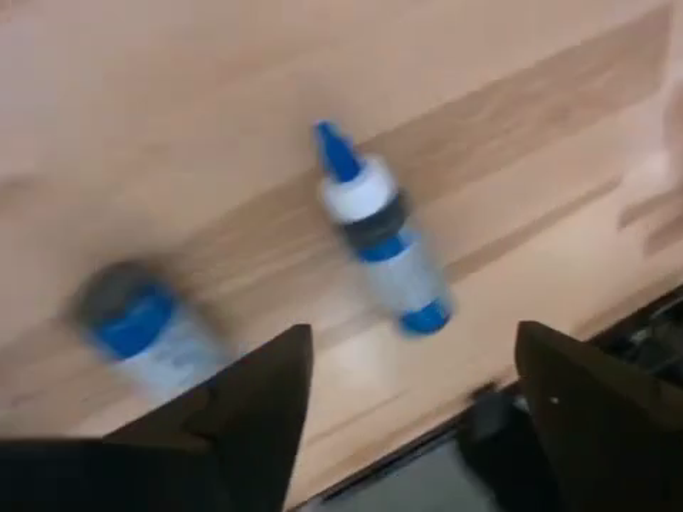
left/right + up/down from the gripper's centerline to the blue-capped bottle at (362, 192)
1.7 cm to the left / 1.8 cm up
how far forward along the tool axis is the blue-capped bottle at (362, 192) relative to the finger tips
~8.5 cm
